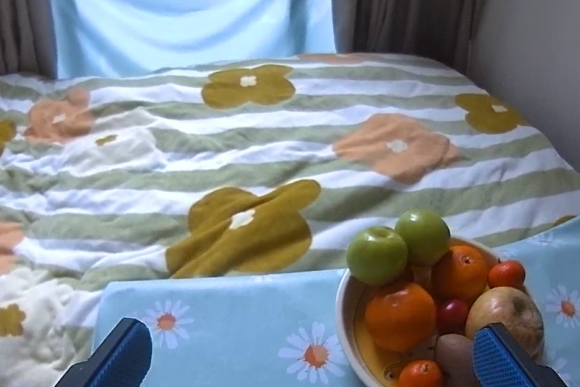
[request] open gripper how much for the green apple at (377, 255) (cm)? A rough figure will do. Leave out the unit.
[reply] 5
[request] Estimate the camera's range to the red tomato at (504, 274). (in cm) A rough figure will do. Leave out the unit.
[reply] 33
